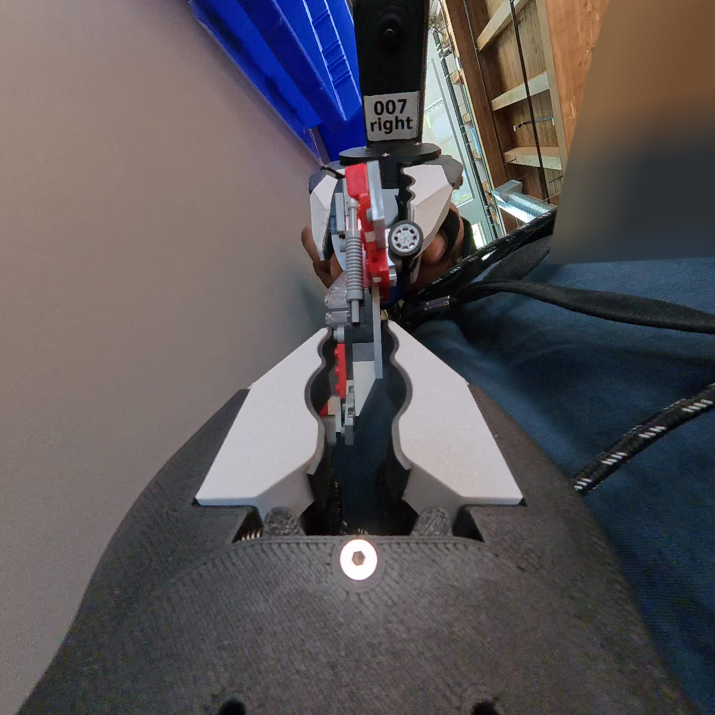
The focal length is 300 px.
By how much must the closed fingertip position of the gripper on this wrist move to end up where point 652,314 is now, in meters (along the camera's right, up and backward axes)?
(0.165, 0.008, -0.016)

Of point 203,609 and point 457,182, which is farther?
point 457,182

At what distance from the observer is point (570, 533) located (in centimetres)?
5.7

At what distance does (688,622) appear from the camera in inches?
4.39

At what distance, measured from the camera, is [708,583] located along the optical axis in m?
0.11

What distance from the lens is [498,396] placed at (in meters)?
0.20

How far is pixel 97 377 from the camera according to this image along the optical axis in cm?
9.8

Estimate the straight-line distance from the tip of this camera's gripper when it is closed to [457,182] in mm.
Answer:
103

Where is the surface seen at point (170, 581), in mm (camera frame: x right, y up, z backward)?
(-32, -38, -51)

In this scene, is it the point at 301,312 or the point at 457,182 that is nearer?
the point at 457,182

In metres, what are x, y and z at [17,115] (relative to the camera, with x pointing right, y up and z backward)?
(-0.116, 0.082, -0.102)

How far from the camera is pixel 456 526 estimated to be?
0.212 ft

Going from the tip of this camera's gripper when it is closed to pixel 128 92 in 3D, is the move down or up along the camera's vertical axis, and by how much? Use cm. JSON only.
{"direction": "up", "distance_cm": 11.6}

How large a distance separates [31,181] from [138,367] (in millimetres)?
69

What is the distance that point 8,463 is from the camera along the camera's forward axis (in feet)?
0.24

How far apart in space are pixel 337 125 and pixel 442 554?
0.49m

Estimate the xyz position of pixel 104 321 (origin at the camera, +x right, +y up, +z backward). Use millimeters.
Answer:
(-89, 13, -105)

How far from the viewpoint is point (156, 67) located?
17.6 centimetres

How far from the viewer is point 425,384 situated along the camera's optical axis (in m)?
0.09

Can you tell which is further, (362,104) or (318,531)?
(362,104)

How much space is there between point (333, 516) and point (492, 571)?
0.14 meters

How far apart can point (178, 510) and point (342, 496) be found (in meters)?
0.15

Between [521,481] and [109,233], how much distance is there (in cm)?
16.2

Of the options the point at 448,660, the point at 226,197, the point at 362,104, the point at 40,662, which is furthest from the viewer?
the point at 362,104

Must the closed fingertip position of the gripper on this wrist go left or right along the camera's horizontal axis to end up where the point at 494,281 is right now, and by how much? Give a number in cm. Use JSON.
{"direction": "right", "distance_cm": 11.0}

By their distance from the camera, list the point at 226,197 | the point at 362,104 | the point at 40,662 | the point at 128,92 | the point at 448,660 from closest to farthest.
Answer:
the point at 448,660
the point at 40,662
the point at 128,92
the point at 226,197
the point at 362,104

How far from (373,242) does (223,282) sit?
0.09 meters
